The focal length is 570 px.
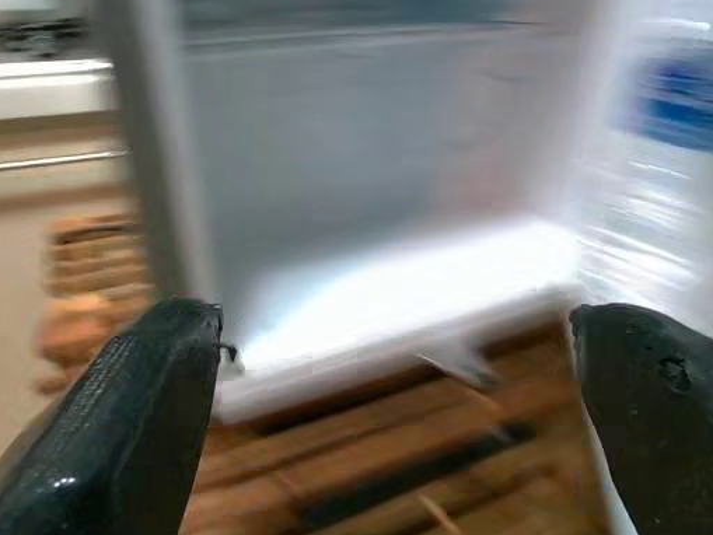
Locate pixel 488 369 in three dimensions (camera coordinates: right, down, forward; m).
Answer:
(0.104, 0.080, 0.448)

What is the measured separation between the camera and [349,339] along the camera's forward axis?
1.336ft

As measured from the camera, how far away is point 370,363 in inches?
16.47

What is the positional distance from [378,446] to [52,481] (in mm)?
361

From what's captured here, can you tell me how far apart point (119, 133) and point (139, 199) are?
0.123 feet

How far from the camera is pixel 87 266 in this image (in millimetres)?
605

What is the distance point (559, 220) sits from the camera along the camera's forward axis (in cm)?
52.0

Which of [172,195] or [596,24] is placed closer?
[172,195]

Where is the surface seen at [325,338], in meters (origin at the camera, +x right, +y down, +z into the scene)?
(-0.022, 0.050, 0.403)

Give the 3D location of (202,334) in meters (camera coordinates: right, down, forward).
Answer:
(-0.024, 0.010, 0.087)

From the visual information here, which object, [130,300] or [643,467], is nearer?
[643,467]

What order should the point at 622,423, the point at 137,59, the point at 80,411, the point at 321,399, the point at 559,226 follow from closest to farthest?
the point at 80,411 < the point at 622,423 < the point at 137,59 < the point at 321,399 < the point at 559,226

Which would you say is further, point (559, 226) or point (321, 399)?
point (559, 226)

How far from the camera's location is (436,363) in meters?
0.438

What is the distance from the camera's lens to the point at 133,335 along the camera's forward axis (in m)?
0.076

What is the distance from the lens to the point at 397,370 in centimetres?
43.1

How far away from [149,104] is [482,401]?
12.23 inches

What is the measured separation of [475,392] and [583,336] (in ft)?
1.154

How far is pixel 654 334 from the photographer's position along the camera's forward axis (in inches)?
3.07

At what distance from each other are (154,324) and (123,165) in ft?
0.844

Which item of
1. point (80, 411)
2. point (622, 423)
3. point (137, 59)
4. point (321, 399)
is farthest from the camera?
point (321, 399)

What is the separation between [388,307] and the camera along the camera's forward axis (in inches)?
17.08
